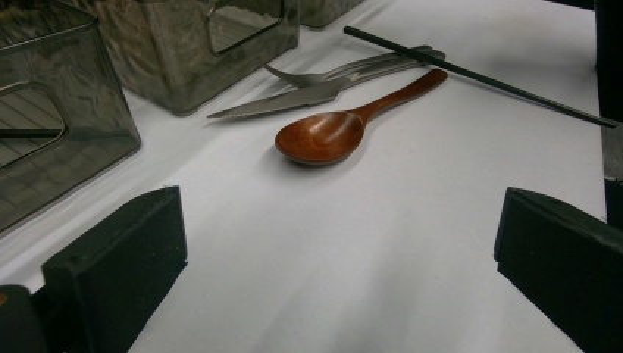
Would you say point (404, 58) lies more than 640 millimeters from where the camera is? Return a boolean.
False
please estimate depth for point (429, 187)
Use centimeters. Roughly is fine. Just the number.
19
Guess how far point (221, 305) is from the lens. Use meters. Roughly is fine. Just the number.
0.14
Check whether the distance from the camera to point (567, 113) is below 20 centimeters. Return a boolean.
False
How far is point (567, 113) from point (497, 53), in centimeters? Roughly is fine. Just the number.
10
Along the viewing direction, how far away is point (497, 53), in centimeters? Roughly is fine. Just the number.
32
